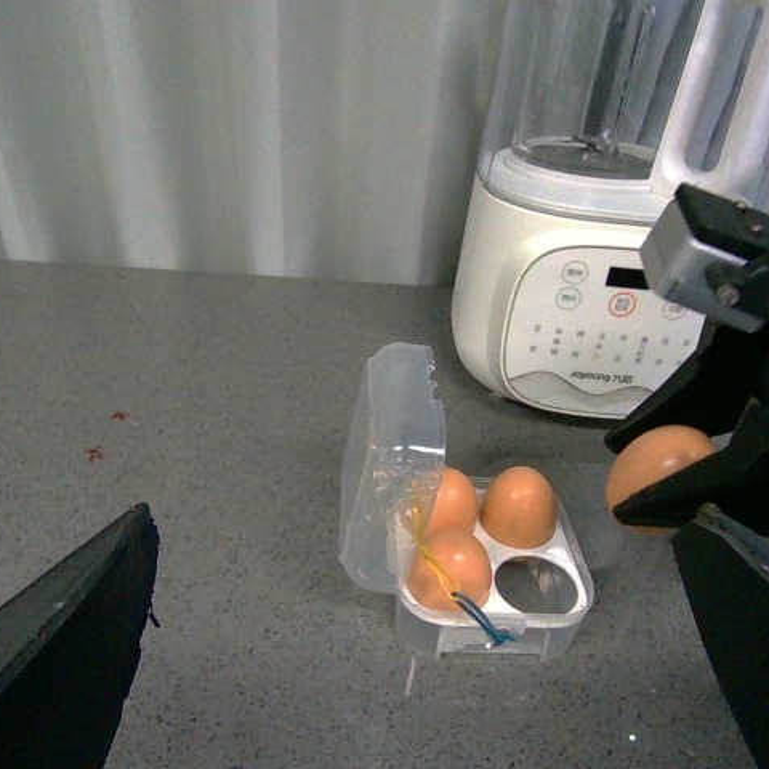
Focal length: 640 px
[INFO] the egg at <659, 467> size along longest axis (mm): 44
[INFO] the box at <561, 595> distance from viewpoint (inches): 12.7
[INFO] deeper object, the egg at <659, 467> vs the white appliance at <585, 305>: white appliance
